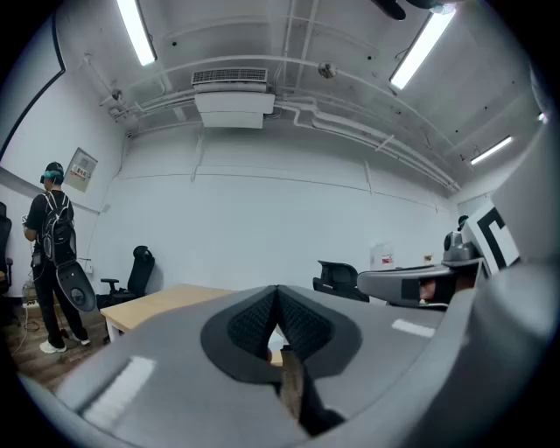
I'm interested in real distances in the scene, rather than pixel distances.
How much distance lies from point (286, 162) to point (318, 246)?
1.267 metres

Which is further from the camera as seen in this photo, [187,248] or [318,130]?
[318,130]

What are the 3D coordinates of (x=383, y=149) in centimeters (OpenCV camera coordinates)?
(181.9, -127.5, 175.4)

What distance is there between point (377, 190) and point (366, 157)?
2.390 feet

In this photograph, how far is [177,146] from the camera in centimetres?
167.0

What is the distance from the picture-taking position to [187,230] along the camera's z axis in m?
1.433

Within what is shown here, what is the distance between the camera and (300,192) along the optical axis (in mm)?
1736

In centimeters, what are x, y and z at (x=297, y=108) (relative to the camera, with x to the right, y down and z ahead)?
(23.5, -145.4, 136.9)

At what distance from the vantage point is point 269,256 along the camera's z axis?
1495 mm

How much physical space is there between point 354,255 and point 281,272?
3.400 ft

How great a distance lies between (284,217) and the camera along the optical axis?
162.7 cm

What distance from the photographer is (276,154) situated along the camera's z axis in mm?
1853

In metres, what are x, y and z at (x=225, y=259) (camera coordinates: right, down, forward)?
(-0.612, 0.424, 1.424)

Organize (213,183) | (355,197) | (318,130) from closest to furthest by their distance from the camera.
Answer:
(213,183)
(355,197)
(318,130)

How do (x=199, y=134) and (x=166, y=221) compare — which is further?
(x=199, y=134)

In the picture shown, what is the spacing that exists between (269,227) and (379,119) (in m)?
2.492

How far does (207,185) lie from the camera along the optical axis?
1592 mm

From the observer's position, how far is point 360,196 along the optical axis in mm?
1870

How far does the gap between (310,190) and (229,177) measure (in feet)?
3.637

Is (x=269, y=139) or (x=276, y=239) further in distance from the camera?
(x=269, y=139)

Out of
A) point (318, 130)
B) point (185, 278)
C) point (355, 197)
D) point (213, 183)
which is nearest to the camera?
point (185, 278)

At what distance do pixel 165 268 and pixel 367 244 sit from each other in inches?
107.08

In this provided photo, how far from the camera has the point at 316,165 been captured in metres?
1.893
